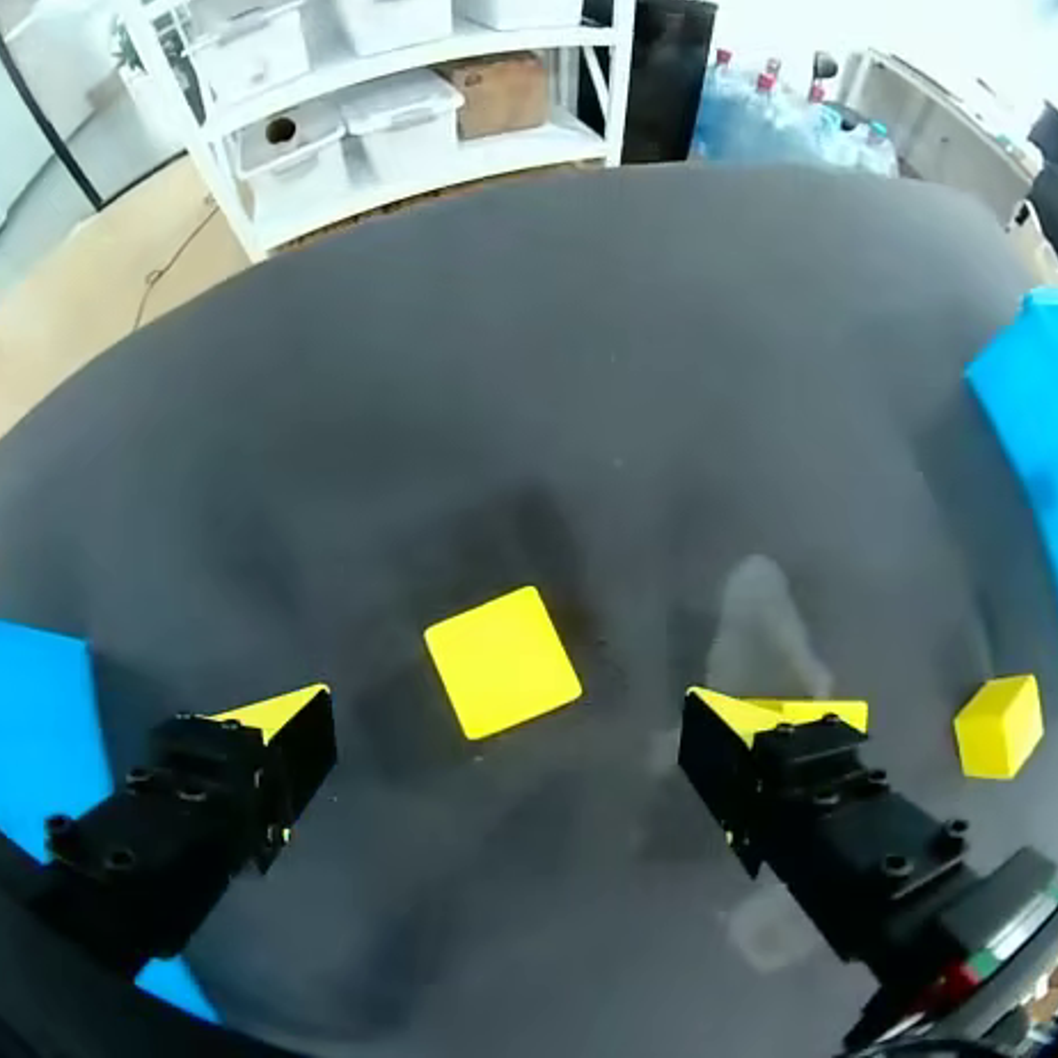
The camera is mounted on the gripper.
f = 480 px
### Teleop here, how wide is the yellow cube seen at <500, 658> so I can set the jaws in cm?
3.0 cm

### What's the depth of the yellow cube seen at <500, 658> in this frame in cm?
11.2 cm

